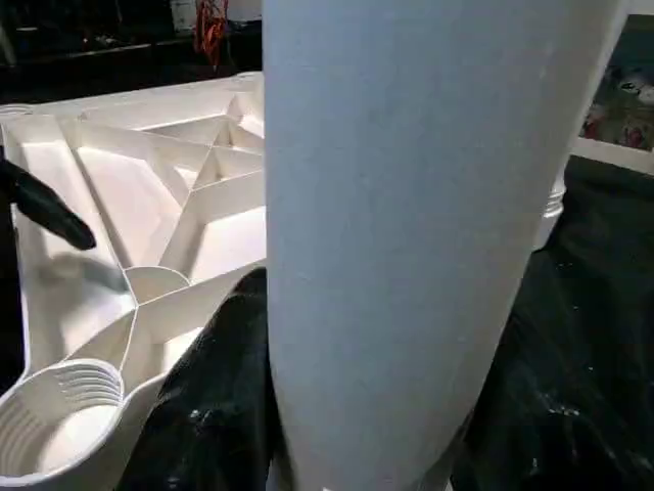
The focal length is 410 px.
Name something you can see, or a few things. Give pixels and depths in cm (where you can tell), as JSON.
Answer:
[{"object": "held leg", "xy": [428, 235], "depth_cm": 4.8}, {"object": "socket", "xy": [56, 408]}]

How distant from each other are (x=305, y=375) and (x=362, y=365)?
0.01m

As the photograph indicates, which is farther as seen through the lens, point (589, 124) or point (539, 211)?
point (589, 124)

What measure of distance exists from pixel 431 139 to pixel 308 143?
1.4cm

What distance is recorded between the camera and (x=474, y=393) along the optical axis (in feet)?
0.22

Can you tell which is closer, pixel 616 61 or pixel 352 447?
pixel 352 447

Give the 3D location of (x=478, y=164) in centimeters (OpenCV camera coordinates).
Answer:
(1.7, -1.0, 4.4)

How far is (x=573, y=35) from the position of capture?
4.0 centimetres

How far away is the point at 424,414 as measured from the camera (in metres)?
0.06

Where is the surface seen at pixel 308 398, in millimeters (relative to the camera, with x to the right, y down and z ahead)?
(-3, 23, 65)

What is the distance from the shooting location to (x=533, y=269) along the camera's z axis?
1.045 feet

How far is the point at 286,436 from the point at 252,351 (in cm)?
1.9

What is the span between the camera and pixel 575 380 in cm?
6.1

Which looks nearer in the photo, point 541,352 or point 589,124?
point 541,352

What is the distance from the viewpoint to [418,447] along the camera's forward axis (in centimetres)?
6.7

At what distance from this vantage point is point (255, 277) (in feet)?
0.27

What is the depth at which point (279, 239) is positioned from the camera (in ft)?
0.19
